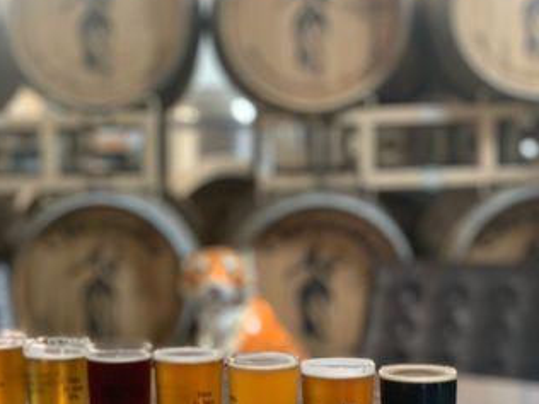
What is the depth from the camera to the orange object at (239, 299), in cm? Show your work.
Edges: (183, 262), (304, 355)
True size parallel to the image plane ≈ 32.9 cm
Apparent size = √((304 - 183)² + (355 - 262)²) = 153 px
Focal length ≈ 1140 px
Distance = focal length · true size / apparent size = 1140 · 32.9 / 153 = 245.1 cm
